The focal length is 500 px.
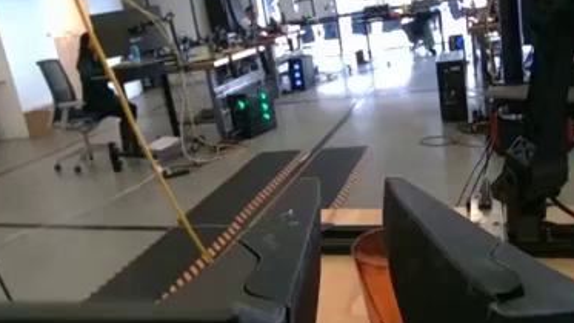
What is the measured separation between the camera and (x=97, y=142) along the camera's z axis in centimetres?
493.2

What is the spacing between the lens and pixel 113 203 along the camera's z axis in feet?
12.054

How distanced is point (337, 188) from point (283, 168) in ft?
2.141

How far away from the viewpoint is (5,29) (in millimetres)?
5437

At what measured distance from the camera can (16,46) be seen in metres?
5.521

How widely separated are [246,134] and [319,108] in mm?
932

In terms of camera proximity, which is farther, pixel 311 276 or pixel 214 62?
pixel 214 62

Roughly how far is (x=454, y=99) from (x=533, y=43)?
3621 mm

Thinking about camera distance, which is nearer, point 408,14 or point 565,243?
point 565,243

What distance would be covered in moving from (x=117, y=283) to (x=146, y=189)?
1.302m

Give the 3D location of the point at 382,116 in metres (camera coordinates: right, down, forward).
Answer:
(0.894, -0.428, 4.630)

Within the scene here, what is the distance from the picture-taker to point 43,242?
3.225 meters

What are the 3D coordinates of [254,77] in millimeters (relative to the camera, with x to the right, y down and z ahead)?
(-324, -850, 5005)

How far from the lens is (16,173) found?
488.5cm

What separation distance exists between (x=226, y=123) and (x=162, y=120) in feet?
2.437

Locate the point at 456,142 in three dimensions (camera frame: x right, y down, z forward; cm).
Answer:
(125.0, -14.4, 363.8)

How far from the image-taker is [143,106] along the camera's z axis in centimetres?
496.4

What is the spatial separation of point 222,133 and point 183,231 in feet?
5.626

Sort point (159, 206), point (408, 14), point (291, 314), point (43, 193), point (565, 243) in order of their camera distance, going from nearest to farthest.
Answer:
1. point (291, 314)
2. point (565, 243)
3. point (159, 206)
4. point (43, 193)
5. point (408, 14)

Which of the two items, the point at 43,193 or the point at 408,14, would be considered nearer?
the point at 43,193

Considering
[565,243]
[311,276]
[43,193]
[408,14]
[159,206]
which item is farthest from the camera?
[408,14]

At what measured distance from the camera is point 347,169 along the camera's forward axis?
350.2 cm

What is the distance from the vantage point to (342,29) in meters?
5.430
